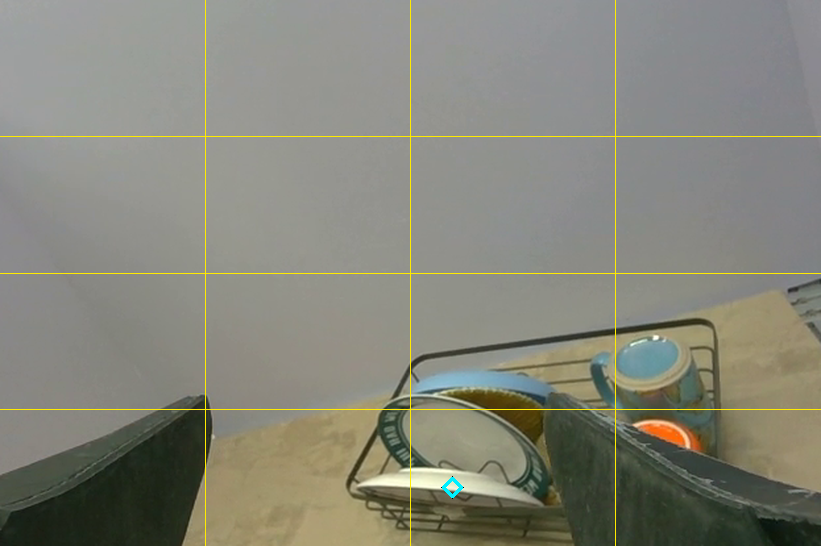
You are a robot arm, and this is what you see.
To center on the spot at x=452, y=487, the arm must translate right.
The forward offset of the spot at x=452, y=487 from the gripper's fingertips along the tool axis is 17.4 cm.
